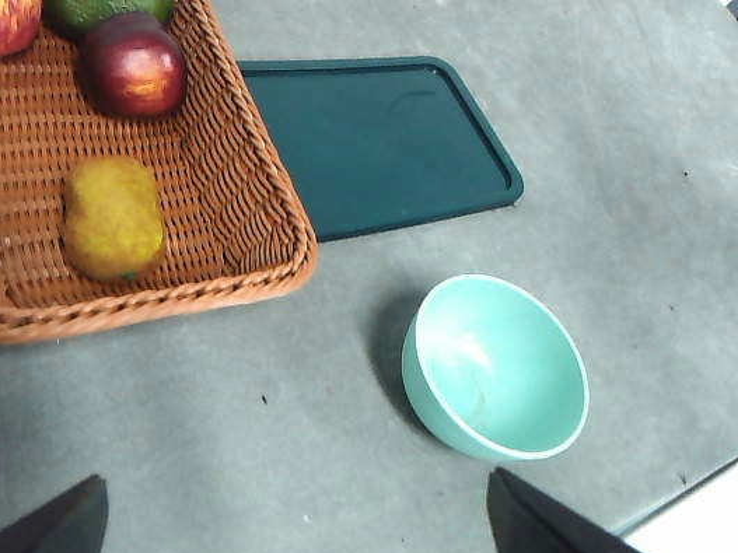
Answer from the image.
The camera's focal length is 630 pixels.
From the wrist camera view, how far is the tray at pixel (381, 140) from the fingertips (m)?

0.443 m, roughly.

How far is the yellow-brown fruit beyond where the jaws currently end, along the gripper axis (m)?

Roughly 0.227 m.

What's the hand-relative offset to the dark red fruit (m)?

Move 0.100 m left, 0.089 m up and 0.307 m forward.

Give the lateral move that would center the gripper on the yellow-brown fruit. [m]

0.099 m left, more or less.

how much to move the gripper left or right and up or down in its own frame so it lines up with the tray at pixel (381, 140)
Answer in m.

To center the tray at pixel (381, 140) on the tool axis, the gripper moves 0.065 m right and 0.039 m up.

